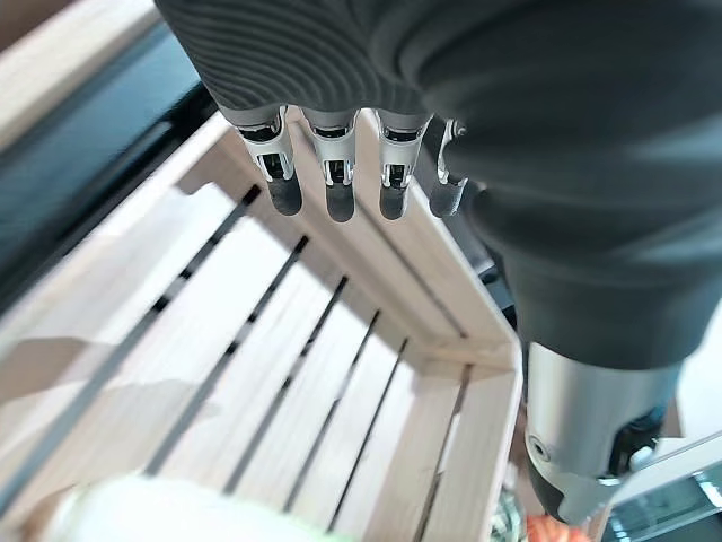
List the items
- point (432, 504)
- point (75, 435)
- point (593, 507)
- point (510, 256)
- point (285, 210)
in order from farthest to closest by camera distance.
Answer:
point (432, 504)
point (75, 435)
point (285, 210)
point (593, 507)
point (510, 256)

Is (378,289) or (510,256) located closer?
(510,256)

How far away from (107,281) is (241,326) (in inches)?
4.88

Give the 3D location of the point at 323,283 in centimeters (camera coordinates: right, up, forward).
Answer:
(-5.9, 1.0, 45.1)

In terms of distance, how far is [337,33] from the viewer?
0.198 feet

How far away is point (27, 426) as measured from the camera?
0.249 m

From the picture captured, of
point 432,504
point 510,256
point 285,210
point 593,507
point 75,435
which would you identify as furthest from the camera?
point 432,504

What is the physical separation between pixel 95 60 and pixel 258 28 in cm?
15.5

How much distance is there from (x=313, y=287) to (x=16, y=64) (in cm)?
31.7

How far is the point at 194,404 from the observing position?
0.339 metres

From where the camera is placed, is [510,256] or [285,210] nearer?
[510,256]

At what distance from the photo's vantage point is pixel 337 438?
1.522 feet

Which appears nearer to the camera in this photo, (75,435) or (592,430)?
(592,430)

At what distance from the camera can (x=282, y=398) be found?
1.339 feet

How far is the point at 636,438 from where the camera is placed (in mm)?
75

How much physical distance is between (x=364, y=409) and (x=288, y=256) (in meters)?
0.238

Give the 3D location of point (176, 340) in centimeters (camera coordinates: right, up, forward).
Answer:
(-17.8, -4.5, 32.9)

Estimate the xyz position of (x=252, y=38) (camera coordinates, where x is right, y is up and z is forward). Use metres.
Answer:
(-0.022, 0.047, 0.066)

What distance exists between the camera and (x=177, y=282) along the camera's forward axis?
13.03 inches

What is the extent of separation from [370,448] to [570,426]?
0.463 meters

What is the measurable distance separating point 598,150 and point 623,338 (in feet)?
0.113

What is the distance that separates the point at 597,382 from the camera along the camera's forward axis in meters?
0.070

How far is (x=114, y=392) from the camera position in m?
0.292
